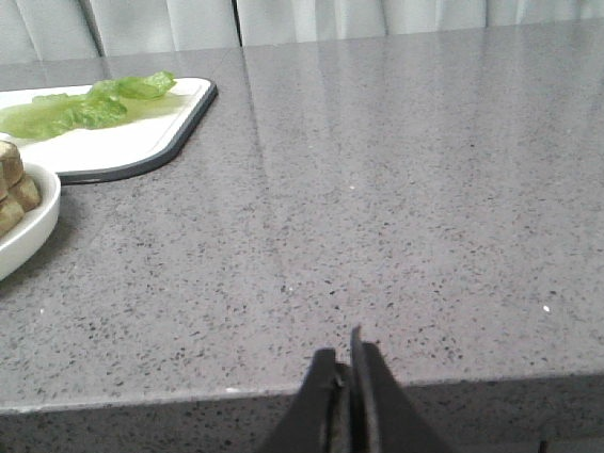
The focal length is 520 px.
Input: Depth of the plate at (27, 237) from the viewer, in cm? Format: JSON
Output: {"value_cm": 27.3}
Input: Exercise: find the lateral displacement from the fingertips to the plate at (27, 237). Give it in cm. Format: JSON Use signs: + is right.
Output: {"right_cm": -16.4}
